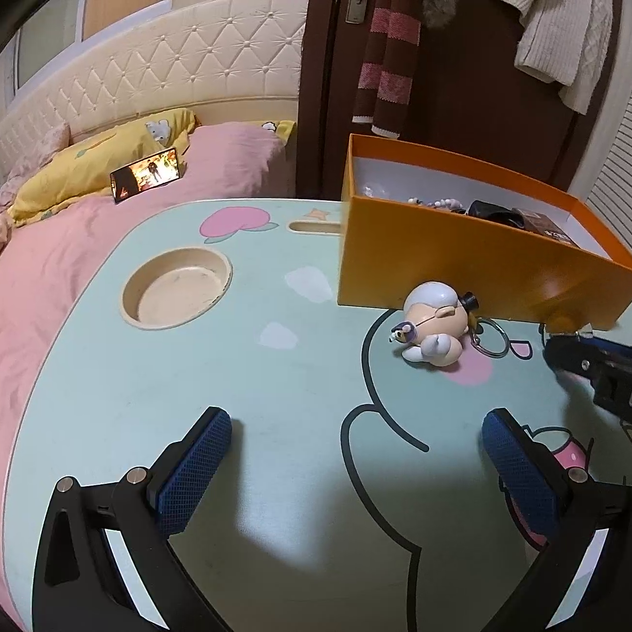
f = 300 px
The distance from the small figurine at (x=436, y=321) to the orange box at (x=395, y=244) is 0.04 m.
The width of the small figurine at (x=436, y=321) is 0.03 m.
